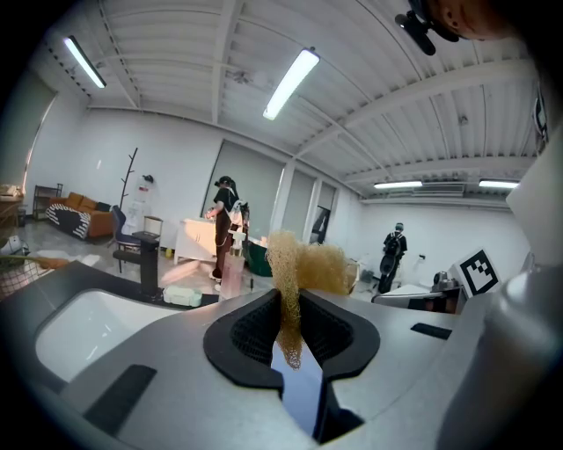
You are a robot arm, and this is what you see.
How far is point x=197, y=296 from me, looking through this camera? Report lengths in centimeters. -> 34.5 cm.
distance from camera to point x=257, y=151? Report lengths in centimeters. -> 282.1 cm.
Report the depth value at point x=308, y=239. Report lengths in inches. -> 140.5 in.
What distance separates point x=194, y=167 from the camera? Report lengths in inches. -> 87.5 in.
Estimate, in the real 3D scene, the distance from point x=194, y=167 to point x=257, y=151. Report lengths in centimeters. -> 140.3 cm.
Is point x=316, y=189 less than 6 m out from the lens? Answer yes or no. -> Yes.
